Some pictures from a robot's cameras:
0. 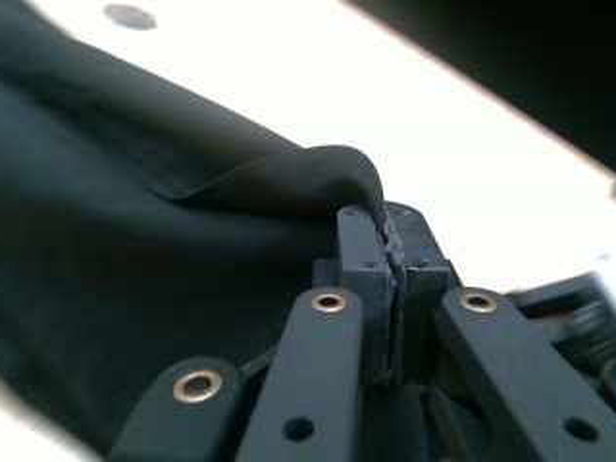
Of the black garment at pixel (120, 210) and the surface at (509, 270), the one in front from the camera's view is the black garment at pixel (120, 210).
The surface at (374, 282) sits 9 cm from the camera.
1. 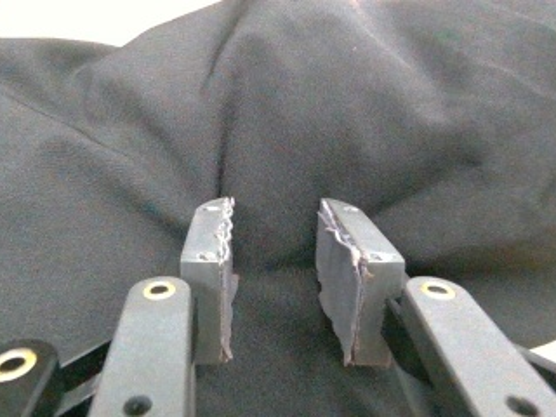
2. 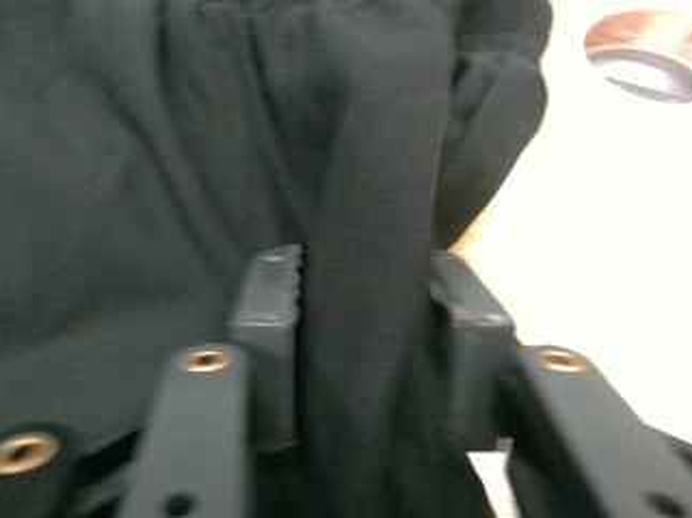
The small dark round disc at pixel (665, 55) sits 17 cm from the camera.
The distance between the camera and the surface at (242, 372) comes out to 6 cm.
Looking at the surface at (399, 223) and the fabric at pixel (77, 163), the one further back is the fabric at pixel (77, 163).
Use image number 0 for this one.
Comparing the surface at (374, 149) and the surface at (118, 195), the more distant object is the surface at (374, 149).
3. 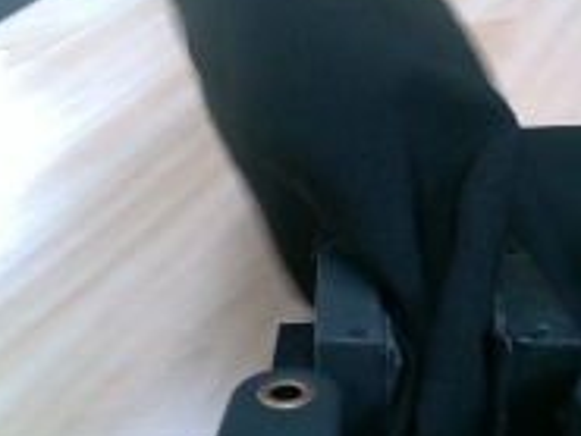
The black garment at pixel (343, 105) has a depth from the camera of 11 cm.
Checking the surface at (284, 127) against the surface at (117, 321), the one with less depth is the surface at (284, 127).
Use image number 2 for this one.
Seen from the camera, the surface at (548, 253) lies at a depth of 13 cm.
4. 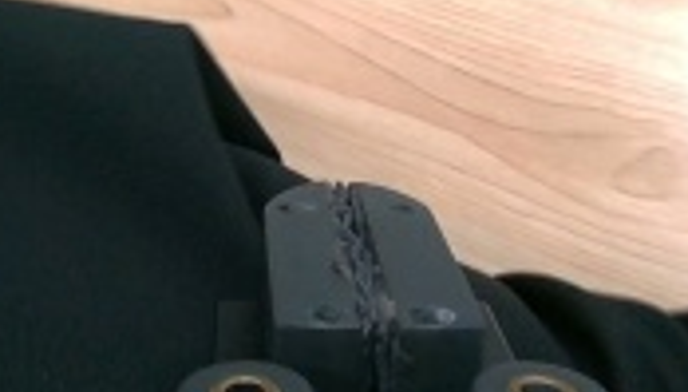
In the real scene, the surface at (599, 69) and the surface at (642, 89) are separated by 1 cm, point to point.
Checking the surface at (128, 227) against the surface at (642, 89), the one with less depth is the surface at (128, 227).
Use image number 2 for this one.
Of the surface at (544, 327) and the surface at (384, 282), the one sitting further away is the surface at (544, 327).
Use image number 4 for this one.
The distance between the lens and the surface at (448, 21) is 21 cm.
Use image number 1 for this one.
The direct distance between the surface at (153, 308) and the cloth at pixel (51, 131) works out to 12 cm.
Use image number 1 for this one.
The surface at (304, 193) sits 12 cm from the camera.
